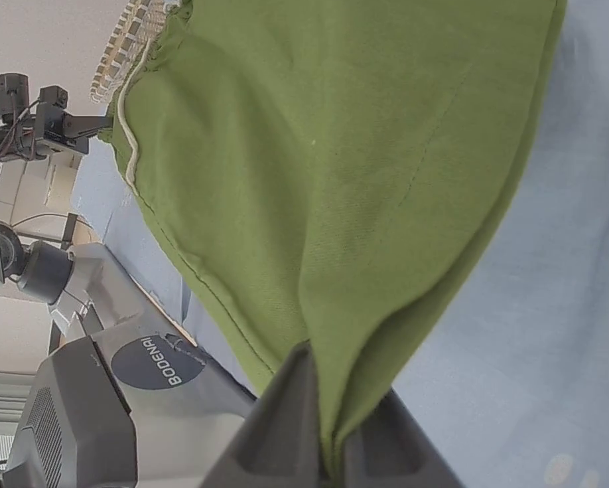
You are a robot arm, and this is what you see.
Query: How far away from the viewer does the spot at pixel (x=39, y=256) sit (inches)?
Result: 17.4 in
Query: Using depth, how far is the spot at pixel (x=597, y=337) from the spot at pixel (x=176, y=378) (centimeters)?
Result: 26.7 cm
